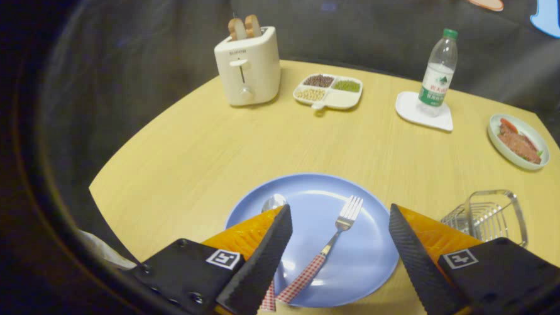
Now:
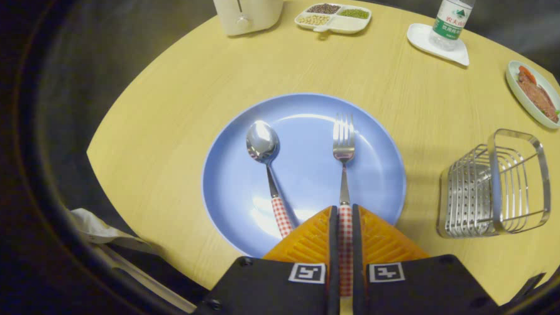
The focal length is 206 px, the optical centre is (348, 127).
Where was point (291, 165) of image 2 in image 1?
[301, 234]
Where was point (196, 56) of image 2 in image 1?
[201, 121]
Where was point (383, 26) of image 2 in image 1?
[374, 99]
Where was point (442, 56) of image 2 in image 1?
[427, 124]
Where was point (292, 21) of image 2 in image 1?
[291, 95]
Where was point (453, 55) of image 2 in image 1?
[438, 122]
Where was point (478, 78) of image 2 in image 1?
[461, 140]
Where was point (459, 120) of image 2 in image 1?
[446, 184]
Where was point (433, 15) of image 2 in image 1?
[419, 81]
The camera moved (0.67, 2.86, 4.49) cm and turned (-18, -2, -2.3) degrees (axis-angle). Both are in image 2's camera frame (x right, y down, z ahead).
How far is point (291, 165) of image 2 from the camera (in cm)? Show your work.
Same point in image 1: (301, 234)
Lens distortion: too large to triangulate
Depth ~ 21.4 cm
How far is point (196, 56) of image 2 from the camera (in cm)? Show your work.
Same point in image 1: (201, 121)
Lens distortion: too large to triangulate
Depth ~ 33.6 cm
